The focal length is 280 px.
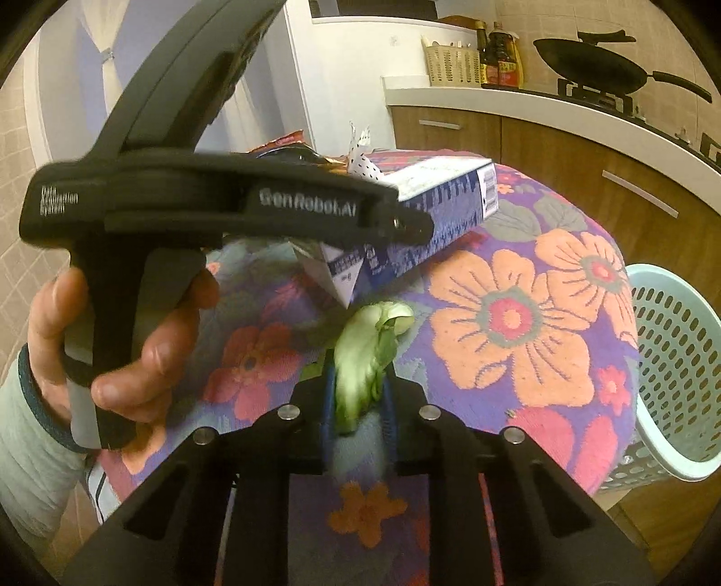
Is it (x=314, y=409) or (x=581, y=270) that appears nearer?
(x=314, y=409)

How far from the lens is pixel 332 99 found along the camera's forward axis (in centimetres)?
61.2

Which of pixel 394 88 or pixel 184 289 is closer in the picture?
pixel 184 289

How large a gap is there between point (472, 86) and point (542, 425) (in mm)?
956

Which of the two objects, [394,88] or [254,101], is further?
[254,101]

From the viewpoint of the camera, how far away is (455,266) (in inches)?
6.99

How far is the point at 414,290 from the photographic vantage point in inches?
6.61

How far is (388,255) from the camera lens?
13.6 cm

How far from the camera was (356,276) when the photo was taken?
12.9cm

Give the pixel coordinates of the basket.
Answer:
(676, 361)

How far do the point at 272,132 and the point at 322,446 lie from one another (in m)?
1.078

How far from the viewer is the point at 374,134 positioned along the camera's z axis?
2.381ft

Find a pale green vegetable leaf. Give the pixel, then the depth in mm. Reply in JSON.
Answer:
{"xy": [370, 352], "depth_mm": 115}

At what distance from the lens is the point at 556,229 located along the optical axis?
188mm

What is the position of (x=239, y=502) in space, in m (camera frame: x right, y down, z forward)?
(-0.027, 0.047, 0.044)

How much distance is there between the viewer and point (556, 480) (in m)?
0.045

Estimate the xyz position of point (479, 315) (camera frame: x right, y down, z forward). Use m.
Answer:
(0.067, 0.012, 0.144)

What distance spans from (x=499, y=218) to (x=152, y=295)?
246 millimetres

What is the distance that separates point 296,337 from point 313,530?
10.6 cm
